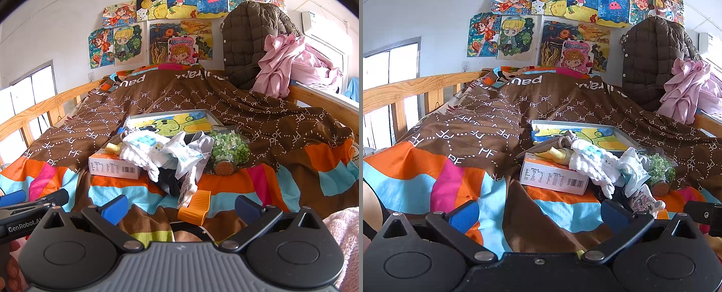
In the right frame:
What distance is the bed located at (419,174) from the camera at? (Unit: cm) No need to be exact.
24
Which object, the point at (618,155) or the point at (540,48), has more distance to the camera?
point at (540,48)
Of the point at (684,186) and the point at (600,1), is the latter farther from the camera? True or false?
True
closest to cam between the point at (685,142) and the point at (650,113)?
point at (685,142)
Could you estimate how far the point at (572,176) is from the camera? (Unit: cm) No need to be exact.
35
